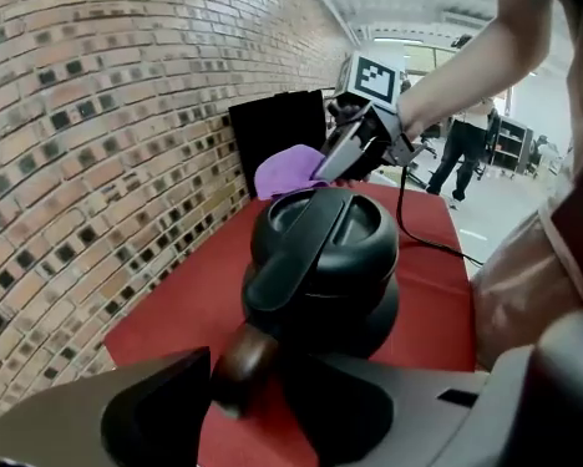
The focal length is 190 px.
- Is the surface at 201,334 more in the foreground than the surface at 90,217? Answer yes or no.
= yes
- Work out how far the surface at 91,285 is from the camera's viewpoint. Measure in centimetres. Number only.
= 33.7
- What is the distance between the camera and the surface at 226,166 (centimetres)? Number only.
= 80.6
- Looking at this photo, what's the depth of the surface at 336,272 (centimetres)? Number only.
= 8.0
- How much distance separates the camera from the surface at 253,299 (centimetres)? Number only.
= 6.2
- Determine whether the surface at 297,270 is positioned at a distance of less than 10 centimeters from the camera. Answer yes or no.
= yes
